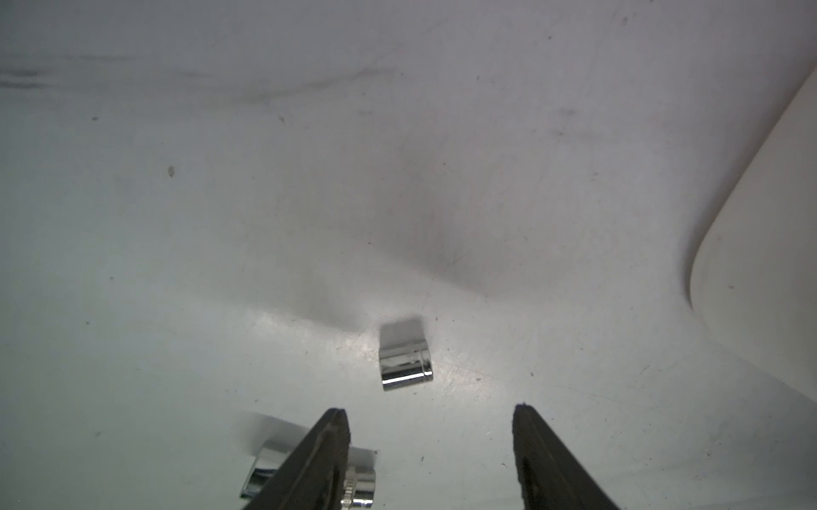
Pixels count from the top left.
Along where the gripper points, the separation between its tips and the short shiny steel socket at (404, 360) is 1.1 in.
